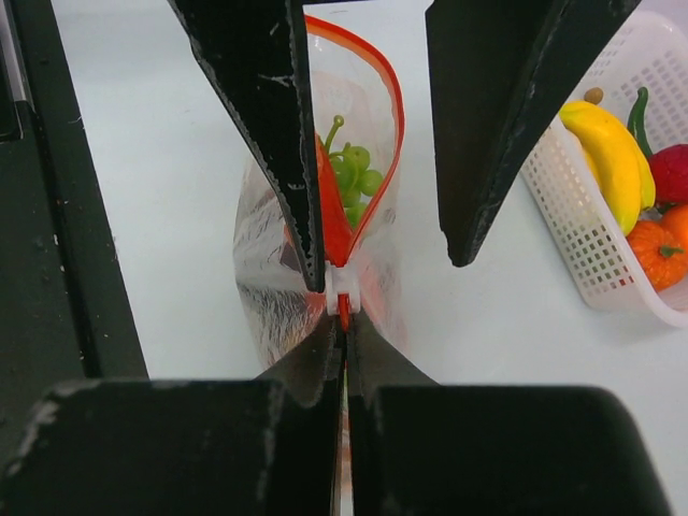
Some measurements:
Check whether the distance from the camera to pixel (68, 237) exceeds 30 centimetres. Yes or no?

Yes.

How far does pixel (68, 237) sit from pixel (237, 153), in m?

Approximately 0.172 metres.

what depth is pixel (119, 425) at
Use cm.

Approximately 3.3 centimetres.

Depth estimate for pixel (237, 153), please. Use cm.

Approximately 42.9 centimetres.

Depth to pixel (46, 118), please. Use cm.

Approximately 39.9 centimetres.

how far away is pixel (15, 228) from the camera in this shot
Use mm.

Approximately 354 millimetres.

